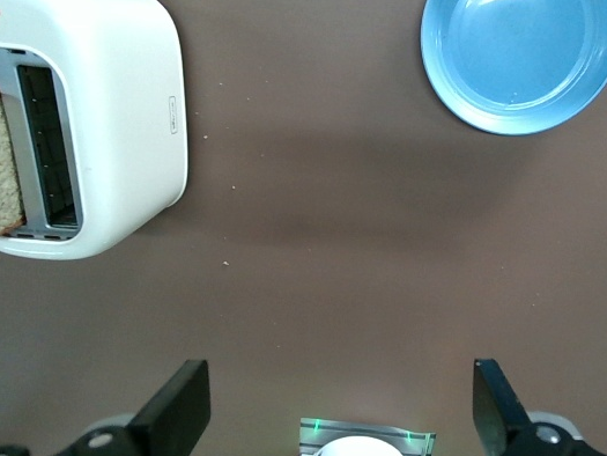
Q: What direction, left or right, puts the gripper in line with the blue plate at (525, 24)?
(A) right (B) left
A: (A)
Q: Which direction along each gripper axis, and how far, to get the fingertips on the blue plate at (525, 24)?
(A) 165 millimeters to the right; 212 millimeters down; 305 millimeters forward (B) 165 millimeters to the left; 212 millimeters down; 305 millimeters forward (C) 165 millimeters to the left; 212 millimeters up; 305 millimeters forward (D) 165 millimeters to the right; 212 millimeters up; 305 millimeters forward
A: (D)
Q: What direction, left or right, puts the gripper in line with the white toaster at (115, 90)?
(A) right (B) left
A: (B)
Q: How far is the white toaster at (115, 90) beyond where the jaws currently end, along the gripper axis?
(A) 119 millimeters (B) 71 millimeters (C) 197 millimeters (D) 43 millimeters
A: (C)
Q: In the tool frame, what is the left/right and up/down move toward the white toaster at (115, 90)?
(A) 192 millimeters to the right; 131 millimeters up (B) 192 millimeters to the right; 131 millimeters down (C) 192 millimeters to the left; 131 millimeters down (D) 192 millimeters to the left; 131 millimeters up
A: (D)
